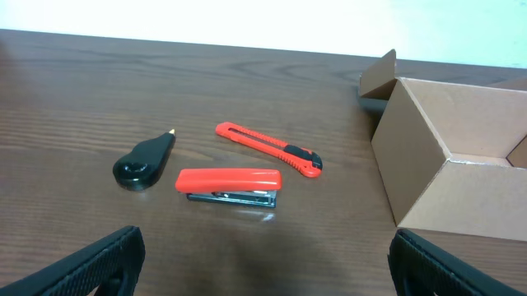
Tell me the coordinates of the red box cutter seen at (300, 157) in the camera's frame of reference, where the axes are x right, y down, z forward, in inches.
(1.6, 0.4, 12.6)
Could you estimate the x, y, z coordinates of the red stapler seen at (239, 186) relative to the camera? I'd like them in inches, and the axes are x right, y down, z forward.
(-1.0, 1.4, 10.0)
